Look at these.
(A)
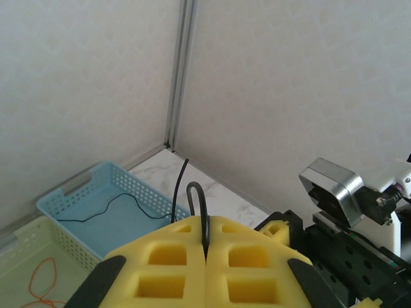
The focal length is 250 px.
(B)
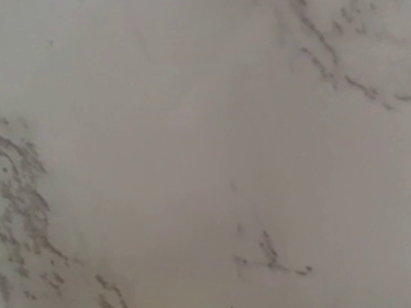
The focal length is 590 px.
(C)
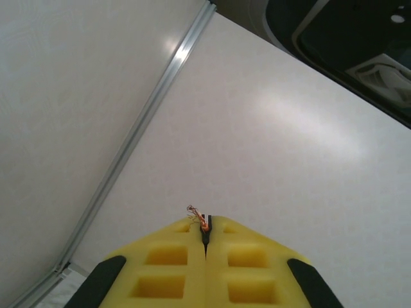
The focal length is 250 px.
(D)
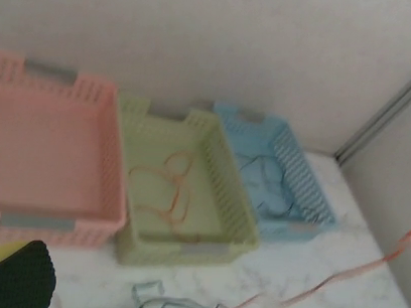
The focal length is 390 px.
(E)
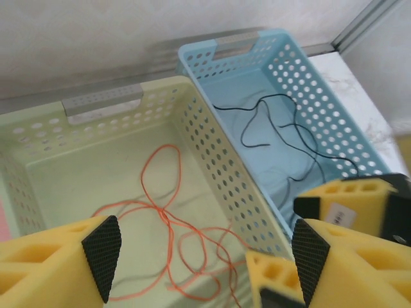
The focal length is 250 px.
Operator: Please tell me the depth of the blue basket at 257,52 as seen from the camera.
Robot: 40.4 cm
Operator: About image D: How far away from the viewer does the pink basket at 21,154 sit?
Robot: 61.5 cm
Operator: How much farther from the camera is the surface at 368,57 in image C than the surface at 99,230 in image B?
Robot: 94.5 cm
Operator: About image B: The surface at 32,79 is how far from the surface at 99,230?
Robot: 2.7 cm
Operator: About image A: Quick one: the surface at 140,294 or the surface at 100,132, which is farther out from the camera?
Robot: The surface at 100,132
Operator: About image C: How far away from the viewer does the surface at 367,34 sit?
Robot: 97.5 cm
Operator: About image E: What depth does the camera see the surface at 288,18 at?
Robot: 43.5 cm
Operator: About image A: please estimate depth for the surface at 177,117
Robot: 88.7 cm
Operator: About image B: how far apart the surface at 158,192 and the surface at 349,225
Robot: 3.6 cm
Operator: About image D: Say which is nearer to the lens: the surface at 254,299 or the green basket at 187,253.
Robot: The green basket at 187,253
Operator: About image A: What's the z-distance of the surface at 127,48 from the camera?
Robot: 58.7 cm
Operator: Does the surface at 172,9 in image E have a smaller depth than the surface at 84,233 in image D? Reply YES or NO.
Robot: YES
